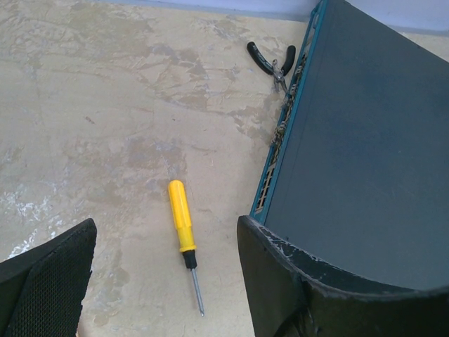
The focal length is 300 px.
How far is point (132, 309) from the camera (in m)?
0.308
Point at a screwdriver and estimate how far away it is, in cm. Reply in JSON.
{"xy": [176, 191], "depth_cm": 34.6}
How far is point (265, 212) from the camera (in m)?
0.337
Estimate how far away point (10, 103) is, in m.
0.344
